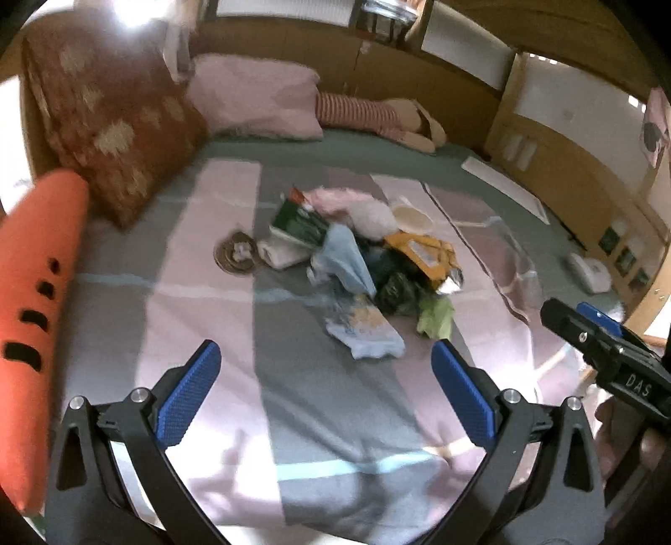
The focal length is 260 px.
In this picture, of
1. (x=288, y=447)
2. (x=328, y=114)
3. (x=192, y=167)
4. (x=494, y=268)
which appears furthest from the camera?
(x=328, y=114)

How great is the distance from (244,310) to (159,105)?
0.453 m

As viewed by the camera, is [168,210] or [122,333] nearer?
[122,333]

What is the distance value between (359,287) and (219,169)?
423 mm

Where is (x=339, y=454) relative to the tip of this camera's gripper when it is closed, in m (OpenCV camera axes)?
(0.013, 0.130, 0.058)

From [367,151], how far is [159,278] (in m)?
0.733

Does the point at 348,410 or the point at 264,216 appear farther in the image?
the point at 264,216

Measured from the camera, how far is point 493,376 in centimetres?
27.2

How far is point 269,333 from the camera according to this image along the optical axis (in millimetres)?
267

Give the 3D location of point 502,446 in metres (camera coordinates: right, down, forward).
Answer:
(0.047, 0.047, 0.044)

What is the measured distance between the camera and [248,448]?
0.177 meters

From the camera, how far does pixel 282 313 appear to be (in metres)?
0.289

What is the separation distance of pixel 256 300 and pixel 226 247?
4.01 inches

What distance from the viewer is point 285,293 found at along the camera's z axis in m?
0.310

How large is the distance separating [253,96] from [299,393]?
833 mm

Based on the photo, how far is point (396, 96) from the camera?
1.160 m

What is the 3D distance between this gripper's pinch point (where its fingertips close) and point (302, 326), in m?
0.156

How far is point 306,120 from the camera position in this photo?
751 millimetres

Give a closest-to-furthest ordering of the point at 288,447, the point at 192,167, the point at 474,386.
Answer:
the point at 474,386, the point at 288,447, the point at 192,167

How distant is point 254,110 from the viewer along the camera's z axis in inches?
26.02

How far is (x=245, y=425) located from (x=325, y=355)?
0.110 m

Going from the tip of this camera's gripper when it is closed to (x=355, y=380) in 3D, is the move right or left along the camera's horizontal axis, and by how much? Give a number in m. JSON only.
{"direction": "right", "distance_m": 0.031}

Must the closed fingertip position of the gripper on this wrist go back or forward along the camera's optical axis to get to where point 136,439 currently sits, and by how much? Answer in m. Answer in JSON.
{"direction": "back", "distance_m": 0.086}

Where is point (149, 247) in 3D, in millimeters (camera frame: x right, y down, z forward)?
(-253, -33, 310)

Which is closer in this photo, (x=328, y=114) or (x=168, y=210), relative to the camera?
(x=168, y=210)

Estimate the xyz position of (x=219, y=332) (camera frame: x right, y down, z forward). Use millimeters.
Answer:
(-113, 66, 252)

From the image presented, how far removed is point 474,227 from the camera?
0.555m
